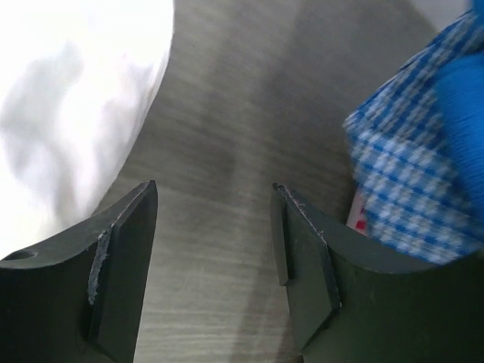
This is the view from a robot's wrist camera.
Is the white cloth located at (50,23) right of the gripper or left of it? -> left
how far forward must the claw go to be level with the white cloth located at (50,23) -> 5.5 cm
